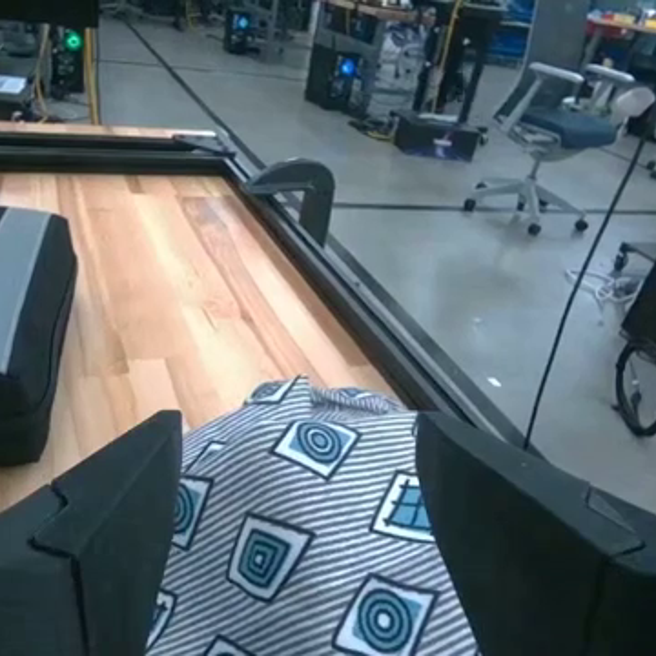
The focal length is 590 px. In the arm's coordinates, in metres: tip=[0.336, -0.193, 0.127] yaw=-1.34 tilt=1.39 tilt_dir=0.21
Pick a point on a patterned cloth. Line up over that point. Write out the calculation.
Patterned cloth: pixel (305, 567)
Going straight down, the gripper lands at: (283, 527)
Error right in the picture ≈ 0.005 m
Error up in the picture ≈ -0.005 m
Picture right, in the arm's axes = (cos(yaw), sin(yaw)) = (cos(-1.34), sin(-1.34)) = (0.229, -0.973)
Picture up, in the arm's axes = (-sin(yaw), cos(yaw)) = (0.973, 0.229)
Move = error right × picture right + error up × picture up = 0.005 × (0.229, -0.973) + (-0.005) × (0.973, 0.229) = (-0.004, -0.006) m
New position = tip + move = (0.336, -0.193) + (-0.004, -0.006) = (0.332, -0.199) m
Distance to move = √((-0.004)² + (-0.006)²) = 0.007 m
Lined up before the move (within 0.02 m)? 0.007 < 0.02, so yes
